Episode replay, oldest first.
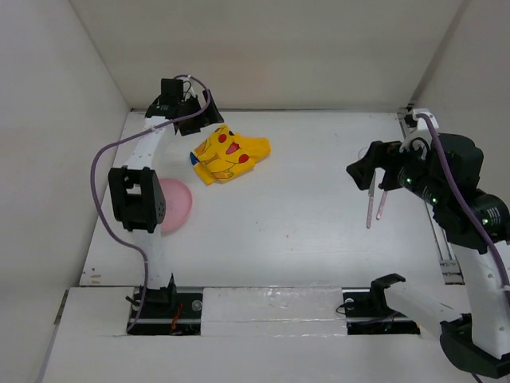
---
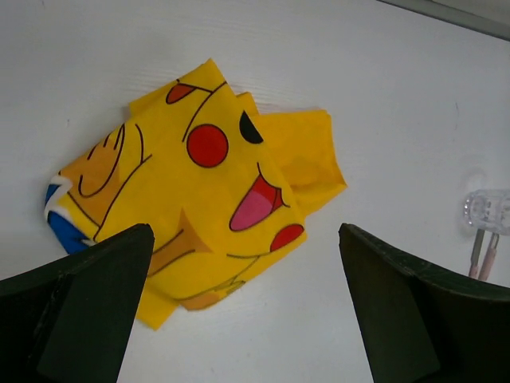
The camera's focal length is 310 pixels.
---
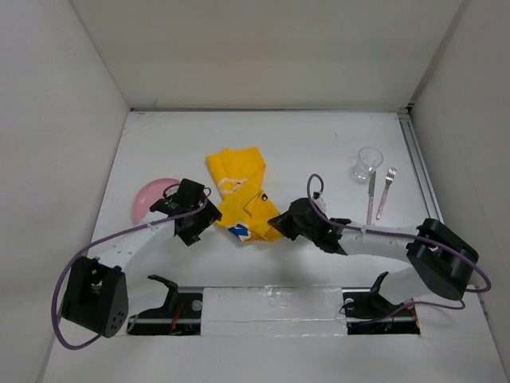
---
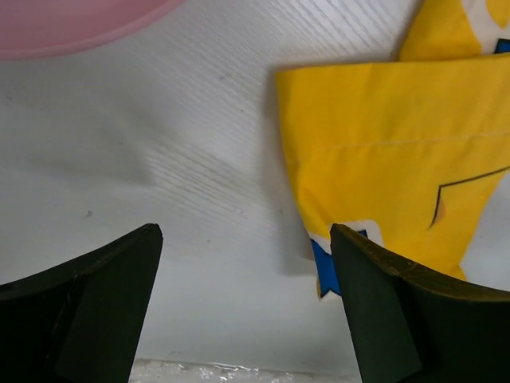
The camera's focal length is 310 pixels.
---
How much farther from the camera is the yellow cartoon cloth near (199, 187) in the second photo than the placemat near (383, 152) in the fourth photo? 8.1 cm
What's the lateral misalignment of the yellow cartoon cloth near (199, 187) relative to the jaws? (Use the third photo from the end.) 4.1 cm to the left
